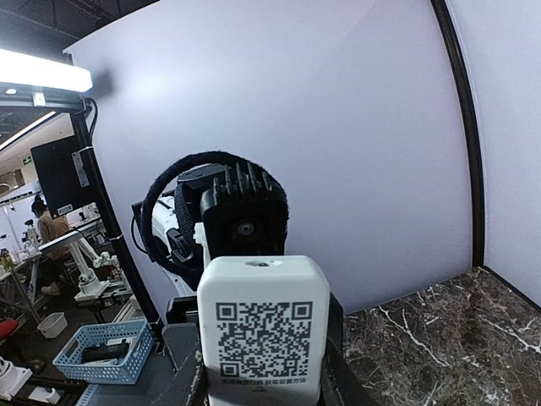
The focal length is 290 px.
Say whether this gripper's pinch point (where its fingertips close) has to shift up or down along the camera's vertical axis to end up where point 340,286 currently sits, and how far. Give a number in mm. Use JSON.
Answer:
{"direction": "down", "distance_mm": 175}

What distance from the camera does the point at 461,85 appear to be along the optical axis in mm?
613

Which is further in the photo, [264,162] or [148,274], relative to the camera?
[148,274]

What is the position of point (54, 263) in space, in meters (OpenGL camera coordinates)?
(-2.483, -0.711, -2.794)

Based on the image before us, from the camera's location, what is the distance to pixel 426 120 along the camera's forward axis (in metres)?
0.657

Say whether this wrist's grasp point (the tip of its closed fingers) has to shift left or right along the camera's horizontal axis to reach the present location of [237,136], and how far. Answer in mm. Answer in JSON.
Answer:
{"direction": "left", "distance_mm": 58}

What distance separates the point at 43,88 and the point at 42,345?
2908 mm

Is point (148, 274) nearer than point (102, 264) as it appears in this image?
Yes

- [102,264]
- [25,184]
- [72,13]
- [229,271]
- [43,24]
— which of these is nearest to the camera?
[229,271]

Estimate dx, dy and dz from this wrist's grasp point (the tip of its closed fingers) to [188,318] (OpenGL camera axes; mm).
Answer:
(-44, -15, -64)

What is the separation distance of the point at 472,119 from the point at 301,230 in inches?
22.44

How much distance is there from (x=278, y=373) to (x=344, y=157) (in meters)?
0.657

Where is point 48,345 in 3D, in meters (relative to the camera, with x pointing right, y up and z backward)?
(-2.128, -1.408, -2.095)

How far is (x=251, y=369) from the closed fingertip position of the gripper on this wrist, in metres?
0.022

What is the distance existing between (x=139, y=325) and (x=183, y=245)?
68.6 centimetres

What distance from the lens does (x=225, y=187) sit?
4.69 inches

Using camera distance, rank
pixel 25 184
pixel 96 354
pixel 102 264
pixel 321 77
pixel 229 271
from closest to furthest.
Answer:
1. pixel 229 271
2. pixel 321 77
3. pixel 96 354
4. pixel 102 264
5. pixel 25 184

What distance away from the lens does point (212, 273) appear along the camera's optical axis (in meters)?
0.072

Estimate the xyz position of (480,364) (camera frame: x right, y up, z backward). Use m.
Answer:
(0.435, -0.322, -0.402)

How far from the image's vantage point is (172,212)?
395mm

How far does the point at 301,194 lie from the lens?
699mm

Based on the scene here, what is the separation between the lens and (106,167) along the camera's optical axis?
2.246ft

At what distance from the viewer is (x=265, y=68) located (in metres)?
0.625

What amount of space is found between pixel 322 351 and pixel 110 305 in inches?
56.85

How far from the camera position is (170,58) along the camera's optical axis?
24.25 inches

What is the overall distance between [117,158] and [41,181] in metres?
0.299
